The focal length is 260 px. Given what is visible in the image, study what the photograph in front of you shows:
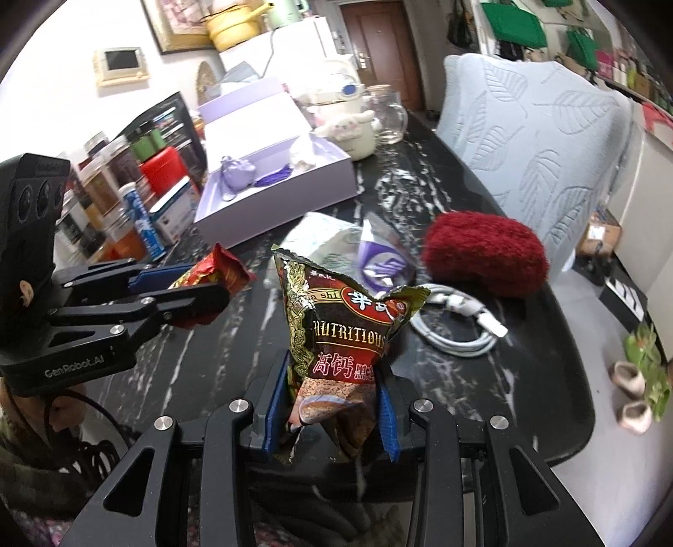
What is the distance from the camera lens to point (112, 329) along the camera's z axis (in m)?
0.079

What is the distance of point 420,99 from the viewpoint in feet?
9.729

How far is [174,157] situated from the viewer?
1.372 feet

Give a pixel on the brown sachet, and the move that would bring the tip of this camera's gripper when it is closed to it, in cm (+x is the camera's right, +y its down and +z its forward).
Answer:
(337, 337), offset (0.1, -2.0, -4.2)

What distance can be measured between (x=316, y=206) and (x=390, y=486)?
1.050ft

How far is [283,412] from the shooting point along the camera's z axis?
0.088 metres

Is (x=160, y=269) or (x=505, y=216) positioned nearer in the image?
(x=160, y=269)

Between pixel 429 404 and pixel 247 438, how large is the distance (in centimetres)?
5.9

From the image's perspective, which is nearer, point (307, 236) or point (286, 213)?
point (307, 236)

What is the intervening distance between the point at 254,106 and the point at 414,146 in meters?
0.400

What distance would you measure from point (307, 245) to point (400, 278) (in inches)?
3.15

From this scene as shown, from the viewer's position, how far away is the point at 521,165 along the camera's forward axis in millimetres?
314

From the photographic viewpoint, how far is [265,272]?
283 mm

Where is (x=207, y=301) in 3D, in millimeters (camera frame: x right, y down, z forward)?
(-69, 8, 133)

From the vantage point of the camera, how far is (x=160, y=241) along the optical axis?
15.59 inches

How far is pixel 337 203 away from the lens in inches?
13.41

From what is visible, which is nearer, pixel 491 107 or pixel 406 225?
pixel 406 225

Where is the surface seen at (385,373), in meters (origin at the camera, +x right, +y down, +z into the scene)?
(0.021, 0.033, 0.094)
